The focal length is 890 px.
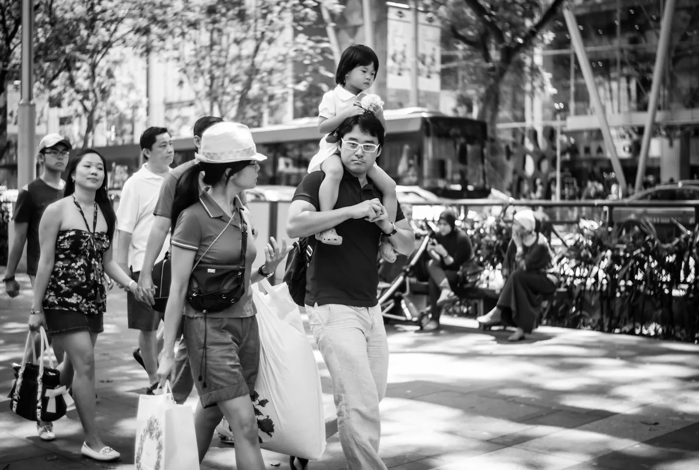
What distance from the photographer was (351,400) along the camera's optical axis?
13.0ft

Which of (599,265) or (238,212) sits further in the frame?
(599,265)

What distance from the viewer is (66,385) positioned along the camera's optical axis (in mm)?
5684

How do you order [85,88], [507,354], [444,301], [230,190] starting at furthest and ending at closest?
[85,88] → [444,301] → [507,354] → [230,190]

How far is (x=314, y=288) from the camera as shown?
4.18 meters

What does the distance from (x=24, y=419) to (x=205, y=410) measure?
2.47m

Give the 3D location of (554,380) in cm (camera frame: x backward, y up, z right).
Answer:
(-744, -121, 171)

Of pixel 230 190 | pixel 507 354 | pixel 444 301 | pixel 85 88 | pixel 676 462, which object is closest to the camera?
pixel 230 190

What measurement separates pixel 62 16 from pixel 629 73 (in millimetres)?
21462

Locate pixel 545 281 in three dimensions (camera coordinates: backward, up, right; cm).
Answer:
(-959, -50, 211)

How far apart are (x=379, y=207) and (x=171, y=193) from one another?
1838mm

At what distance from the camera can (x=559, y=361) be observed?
27.1 ft

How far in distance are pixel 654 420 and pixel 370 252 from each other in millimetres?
2943

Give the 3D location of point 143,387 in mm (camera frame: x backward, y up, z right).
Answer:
(-6977, -1194, -1611)

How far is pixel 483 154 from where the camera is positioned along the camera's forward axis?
24.6m

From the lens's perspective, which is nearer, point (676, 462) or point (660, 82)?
point (676, 462)

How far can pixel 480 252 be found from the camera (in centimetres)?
1181

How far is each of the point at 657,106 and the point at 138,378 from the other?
90.2ft

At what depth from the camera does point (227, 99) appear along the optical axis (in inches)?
1125

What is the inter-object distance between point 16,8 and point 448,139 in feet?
38.3

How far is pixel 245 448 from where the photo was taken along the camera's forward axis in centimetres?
374

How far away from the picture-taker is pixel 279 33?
27.6 metres

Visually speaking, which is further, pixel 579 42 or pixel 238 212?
pixel 579 42
